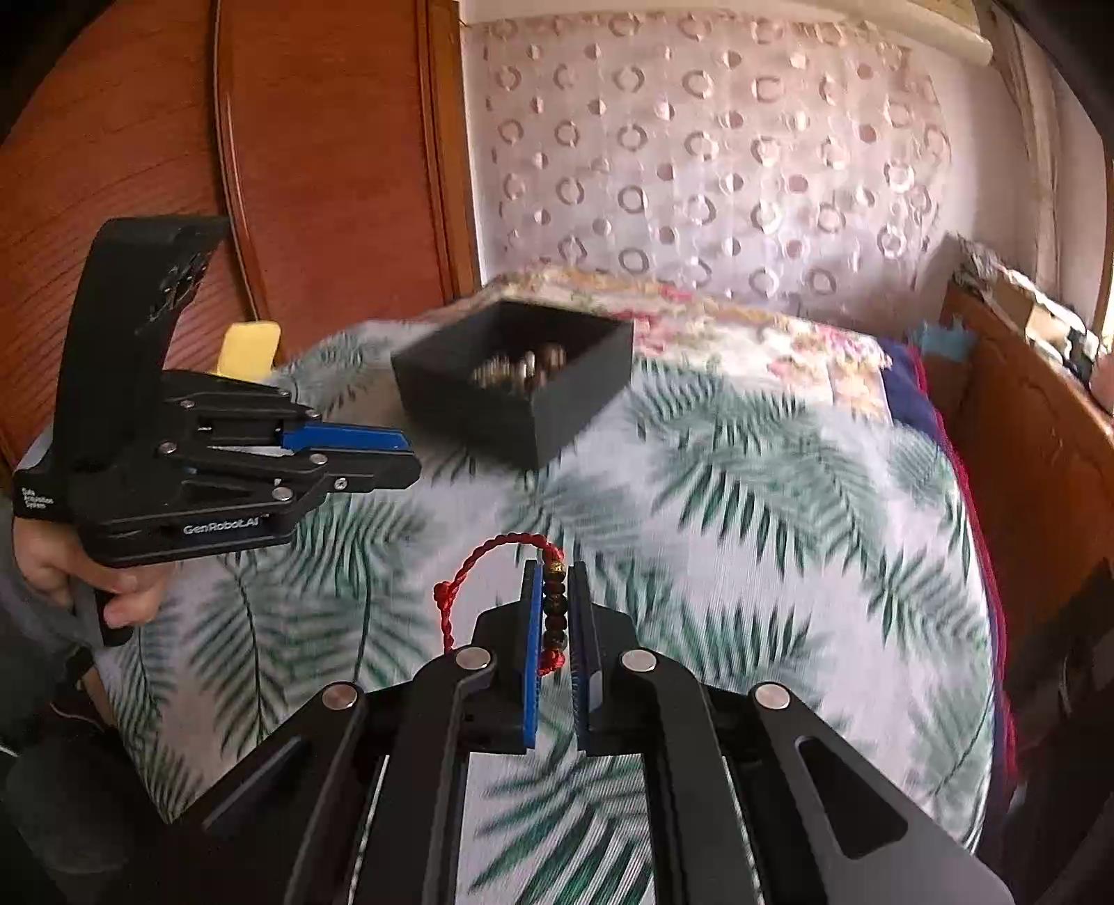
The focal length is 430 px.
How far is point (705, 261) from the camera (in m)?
1.784
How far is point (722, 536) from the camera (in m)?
0.216
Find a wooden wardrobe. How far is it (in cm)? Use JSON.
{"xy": [377, 158], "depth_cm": 88.9}
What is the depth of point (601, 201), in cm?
179.7
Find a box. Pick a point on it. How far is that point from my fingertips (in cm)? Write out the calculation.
Where the fingertips would meet: at (559, 587), depth ≈ 12.9 cm
Box: at (523, 431), depth ≈ 24.2 cm
Ahead = object depth − fingertip depth = 24.2 − 12.9 = 11.3 cm
Right of the fingertips ≈ -1.9 cm
Down from the fingertips ≈ -5.8 cm
Straight-line distance = √(ahead² + right² + down²) = √(11.3² + (-1.9)² + (-5.8)²) = 12.8 cm
